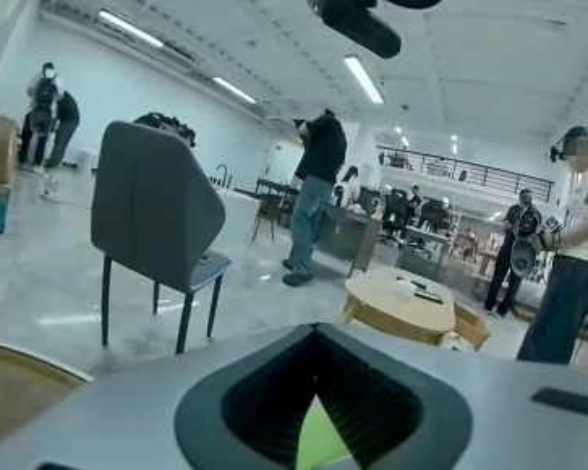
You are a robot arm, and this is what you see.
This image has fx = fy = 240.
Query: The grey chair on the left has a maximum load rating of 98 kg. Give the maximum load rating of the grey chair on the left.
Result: The grey chair's maximum load rating is 98 kg.
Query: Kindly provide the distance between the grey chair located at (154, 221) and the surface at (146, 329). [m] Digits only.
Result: 0.69
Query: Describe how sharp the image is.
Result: Somewhat soft and grainy.
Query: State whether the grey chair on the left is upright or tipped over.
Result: The grey chair is upright.
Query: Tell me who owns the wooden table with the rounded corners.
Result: Can't tell from the photo.
